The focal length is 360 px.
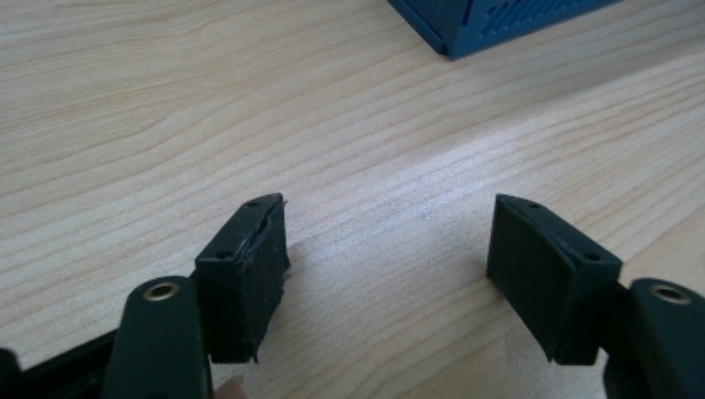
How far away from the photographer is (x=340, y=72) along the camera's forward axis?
15.0 centimetres

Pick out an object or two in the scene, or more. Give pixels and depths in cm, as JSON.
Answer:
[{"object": "rack", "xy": [501, 22], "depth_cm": 14.7}]

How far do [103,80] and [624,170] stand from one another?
0.664ft

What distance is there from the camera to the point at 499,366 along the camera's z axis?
0.306ft

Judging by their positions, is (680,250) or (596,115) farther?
(596,115)

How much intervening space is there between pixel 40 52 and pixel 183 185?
0.106 metres

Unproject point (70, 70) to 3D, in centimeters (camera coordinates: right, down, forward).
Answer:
(-11.9, -5.5, 15.1)

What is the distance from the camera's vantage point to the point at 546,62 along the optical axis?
15.2 centimetres

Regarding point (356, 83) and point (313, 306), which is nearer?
point (313, 306)

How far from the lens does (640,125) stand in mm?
135

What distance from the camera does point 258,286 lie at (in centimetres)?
7.2

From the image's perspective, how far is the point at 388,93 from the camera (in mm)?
143

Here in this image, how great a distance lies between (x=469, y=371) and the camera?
9.3cm

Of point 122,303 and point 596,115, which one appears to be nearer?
point 122,303

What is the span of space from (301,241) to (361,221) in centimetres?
2.0

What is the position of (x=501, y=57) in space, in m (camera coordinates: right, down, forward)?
(0.064, -0.061, 0.154)

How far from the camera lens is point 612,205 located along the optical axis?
117 mm

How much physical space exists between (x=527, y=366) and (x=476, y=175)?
0.060 m
